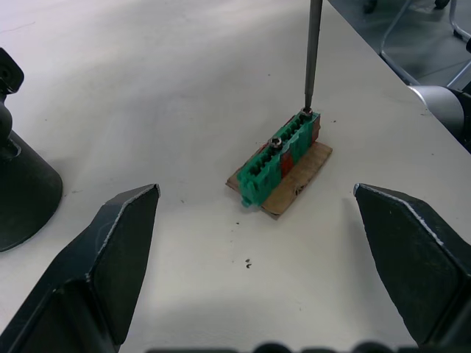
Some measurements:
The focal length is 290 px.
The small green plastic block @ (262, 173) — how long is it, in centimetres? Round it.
5 centimetres

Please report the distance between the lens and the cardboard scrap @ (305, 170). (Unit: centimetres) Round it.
12 centimetres

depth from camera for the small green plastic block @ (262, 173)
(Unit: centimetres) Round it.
11 centimetres

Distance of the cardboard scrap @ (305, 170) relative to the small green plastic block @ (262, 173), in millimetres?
25 millimetres

